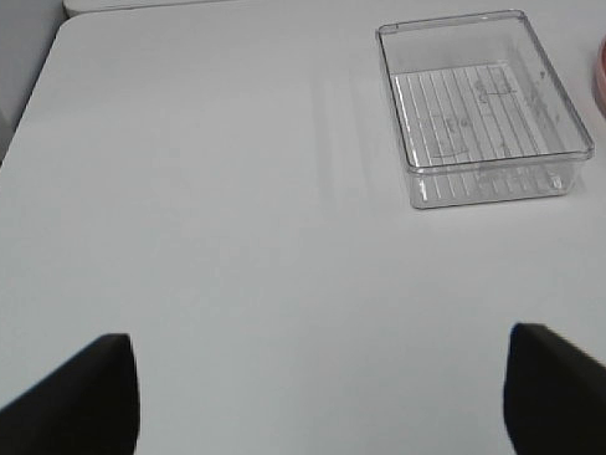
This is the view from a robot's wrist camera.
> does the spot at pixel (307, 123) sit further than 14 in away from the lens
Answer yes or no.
yes
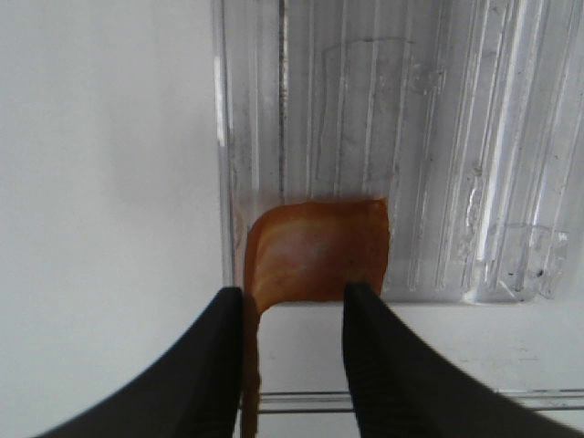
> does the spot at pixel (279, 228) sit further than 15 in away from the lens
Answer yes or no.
no
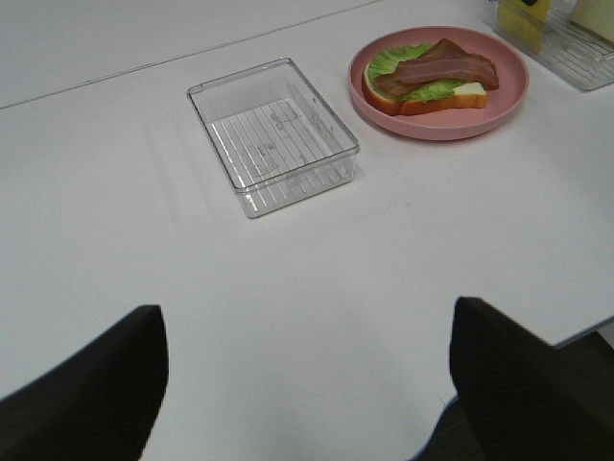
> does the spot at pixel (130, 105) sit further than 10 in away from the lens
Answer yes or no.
yes
